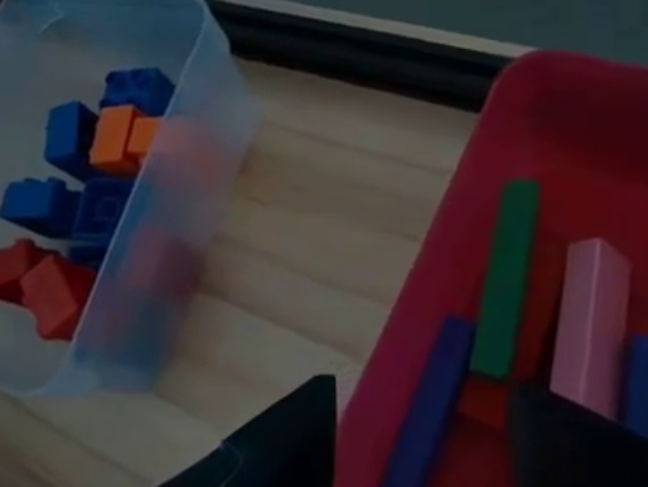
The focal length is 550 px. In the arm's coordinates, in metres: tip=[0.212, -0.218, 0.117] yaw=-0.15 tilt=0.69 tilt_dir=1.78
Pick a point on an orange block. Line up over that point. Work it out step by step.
Orange block: pixel (111, 158)
Spot straight below the gripper: (487, 429)
Gap right in the image ~ -0.172 m
Gap up in the image ~ 0.131 m
Image right, in the arm's axes = (cos(yaw), sin(yaw)) = (cos(-0.15), sin(-0.15)) = (0.989, -0.149)
Image up, in the arm's axes = (-sin(yaw), cos(yaw)) = (0.149, 0.989)
Move = gap right * image right + gap up * image up = -0.172 * (0.989, -0.149) + 0.131 * (0.149, 0.989) = (-0.151, 0.155) m
Target = tip + move = (0.212, -0.218) + (-0.151, 0.155) = (0.061, -0.063) m
Length of the move = sqrt((-0.151)**2 + 0.155**2) = 0.216 m
Already lined up (within 0.02 m)? 0.216 >= 0.02, so no
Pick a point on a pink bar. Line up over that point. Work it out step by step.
Pink bar: pixel (585, 371)
Spot straight below the gripper: (487, 429)
Gap right in the image ~ 0.038 m
Gap up in the image ~ 0.017 m
Image right, in the arm's axes = (cos(yaw), sin(yaw)) = (cos(-0.15), sin(-0.15)) = (0.989, -0.149)
Image up, in the arm's axes = (-sin(yaw), cos(yaw)) = (0.149, 0.989)
Move = gap right * image right + gap up * image up = 0.038 * (0.989, -0.149) + 0.017 * (0.149, 0.989) = (0.040, 0.011) m
Target = tip + move = (0.212, -0.218) + (0.040, 0.011) = (0.252, -0.207) m
Length of the move = sqrt(0.040**2 + 0.011**2) = 0.041 m
Already lined up (within 0.02 m)? 0.041 >= 0.02, so no
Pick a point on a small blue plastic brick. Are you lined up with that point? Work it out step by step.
Small blue plastic brick: pixel (422, 435)
Spot straight below the gripper: (487, 429)
Gap right in the image ~ -0.021 m
Gap up in the image ~ -0.003 m
Image right, in the arm's axes = (cos(yaw), sin(yaw)) = (cos(-0.15), sin(-0.15)) = (0.989, -0.149)
Image up, in the arm's axes = (-sin(yaw), cos(yaw)) = (0.149, 0.989)
Move = gap right * image right + gap up * image up = -0.021 * (0.989, -0.149) + (-0.003) * (0.149, 0.989) = (-0.021, 0.000) m
Target = tip + move = (0.212, -0.218) + (-0.021, 0.000) = (0.191, -0.218) m
Length of the move = sqrt((-0.021)**2 + 0.000**2) = 0.021 m
Lined up (within 0.02 m)? 0.021 >= 0.02, so no
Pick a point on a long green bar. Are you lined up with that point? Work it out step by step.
Long green bar: pixel (517, 209)
Spot straight below the gripper: (487, 429)
Gap right in the image ~ 0.020 m
Gap up in the image ~ 0.078 m
Image right, in the arm's axes = (cos(yaw), sin(yaw)) = (cos(-0.15), sin(-0.15)) = (0.989, -0.149)
Image up, in the arm's axes = (-sin(yaw), cos(yaw)) = (0.149, 0.989)
Move = gap right * image right + gap up * image up = 0.020 * (0.989, -0.149) + 0.078 * (0.149, 0.989) = (0.031, 0.074) m
Target = tip + move = (0.212, -0.218) + (0.031, 0.074) = (0.243, -0.144) m
Length of the move = sqrt(0.031**2 + 0.074**2) = 0.080 m
Lined up (within 0.02 m)? 0.080 >= 0.02, so no
